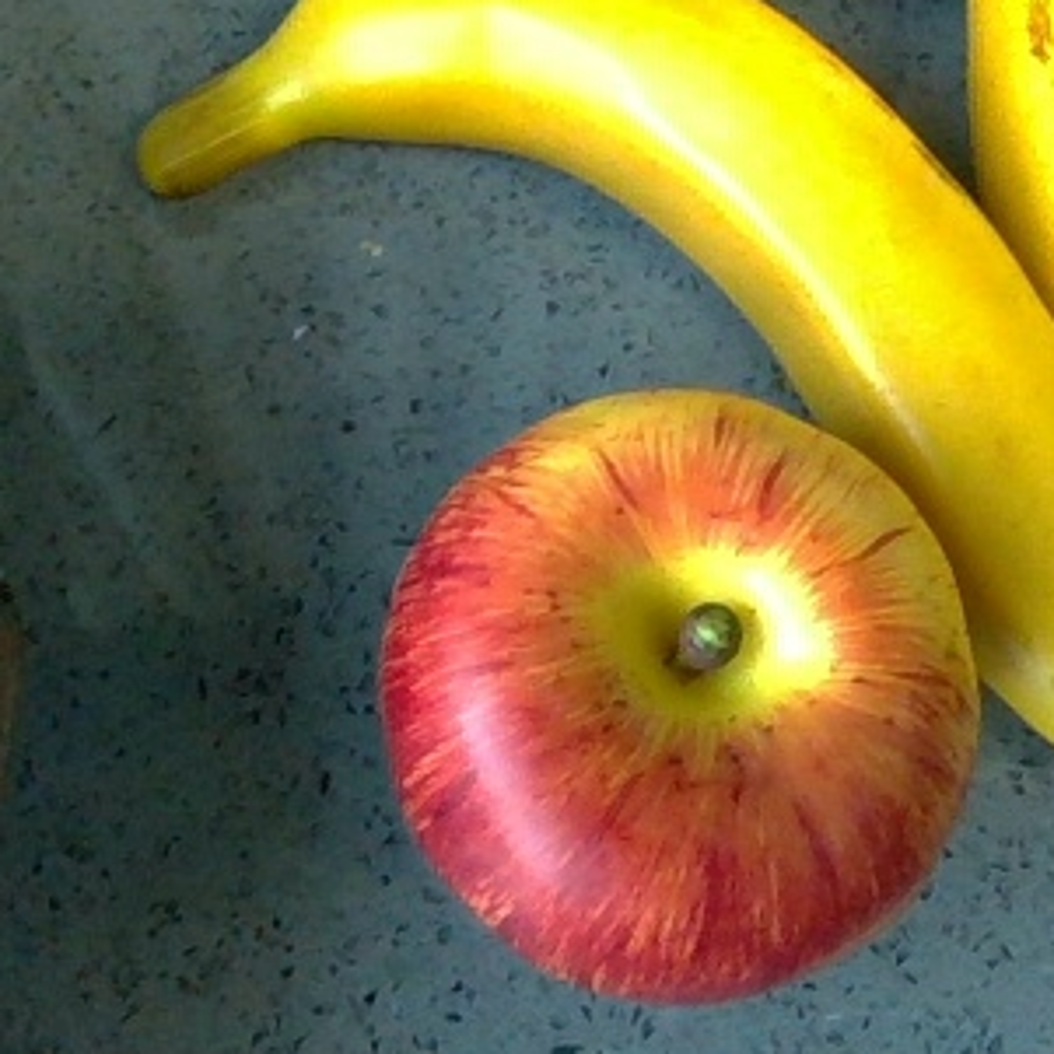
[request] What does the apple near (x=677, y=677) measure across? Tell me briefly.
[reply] Probably around 2.6 inches.
